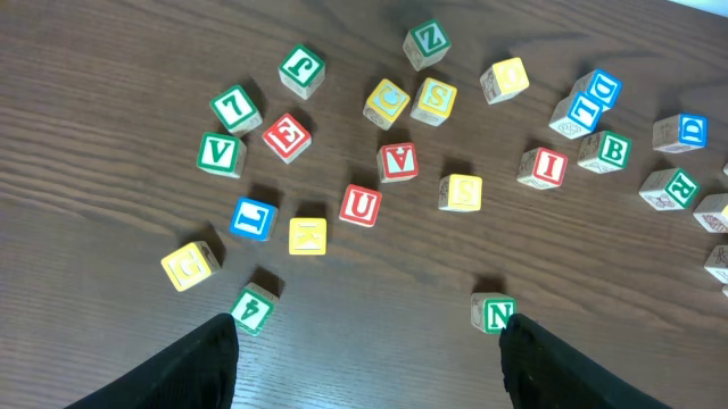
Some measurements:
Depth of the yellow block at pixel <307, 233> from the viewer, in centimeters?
30.8 centimeters
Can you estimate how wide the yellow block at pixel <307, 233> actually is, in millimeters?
30 millimeters
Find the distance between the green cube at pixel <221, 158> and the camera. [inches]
12.0 inches
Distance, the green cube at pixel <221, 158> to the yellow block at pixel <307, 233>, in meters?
0.094 meters
